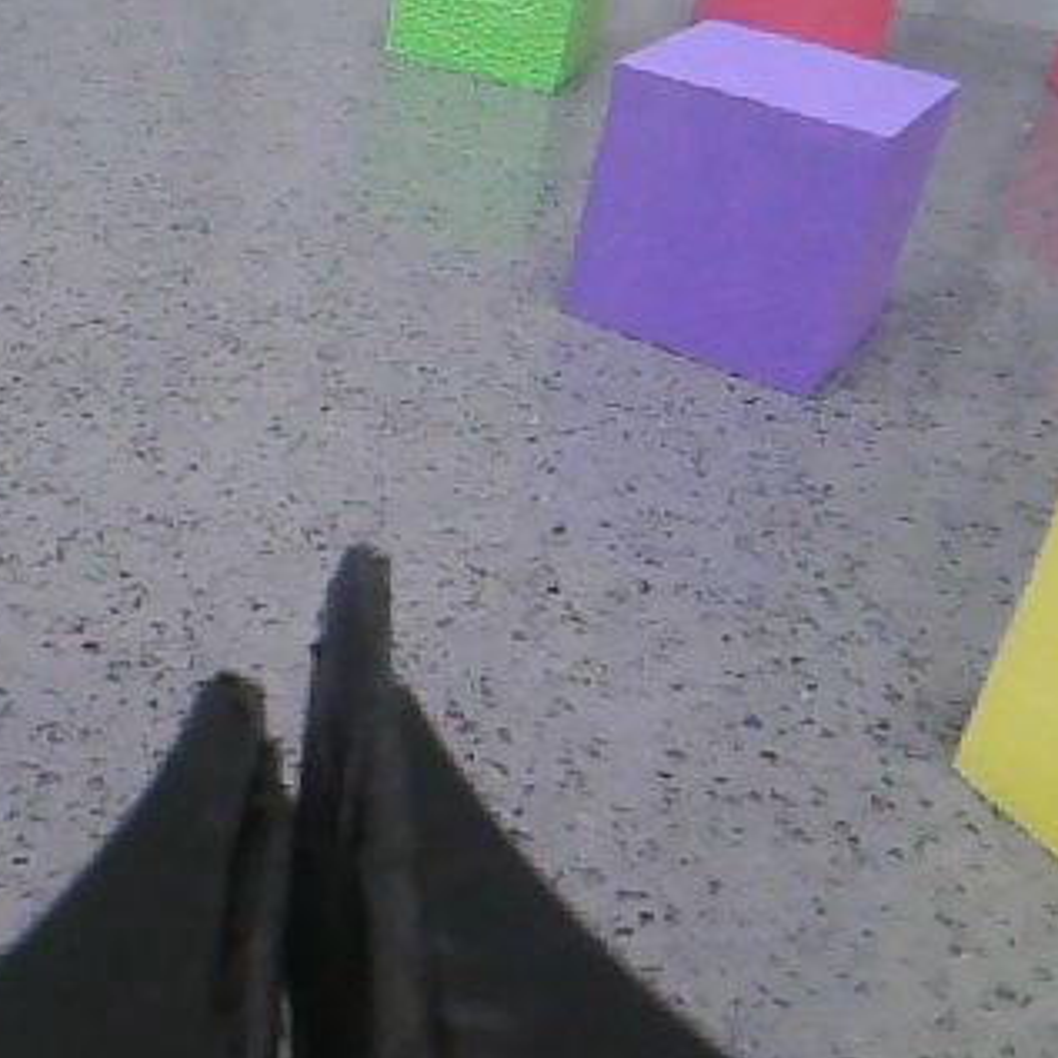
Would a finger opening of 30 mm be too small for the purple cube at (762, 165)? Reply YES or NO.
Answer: YES
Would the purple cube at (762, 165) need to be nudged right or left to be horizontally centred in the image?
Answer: left
